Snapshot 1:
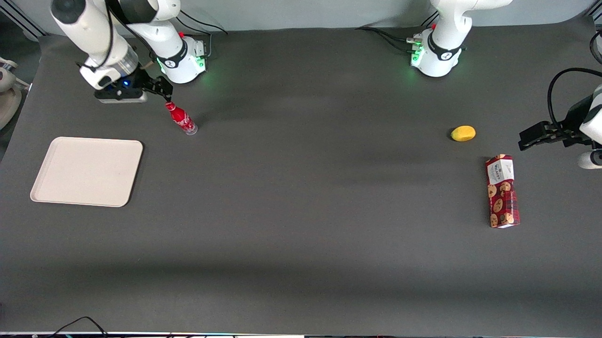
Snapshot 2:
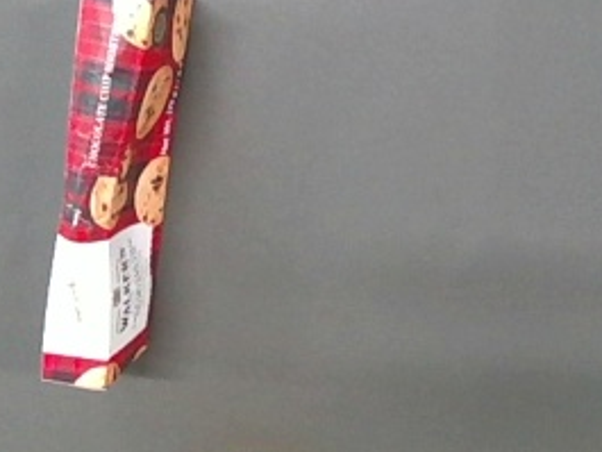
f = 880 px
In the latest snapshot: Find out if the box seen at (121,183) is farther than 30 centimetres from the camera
yes
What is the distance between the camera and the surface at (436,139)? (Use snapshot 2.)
55.7 centimetres
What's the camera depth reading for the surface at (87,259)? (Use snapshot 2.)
49.8 centimetres
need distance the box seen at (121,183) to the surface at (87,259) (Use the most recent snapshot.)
4.7 centimetres
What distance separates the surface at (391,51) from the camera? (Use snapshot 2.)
54.6 centimetres
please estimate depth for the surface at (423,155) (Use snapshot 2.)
55.9 centimetres
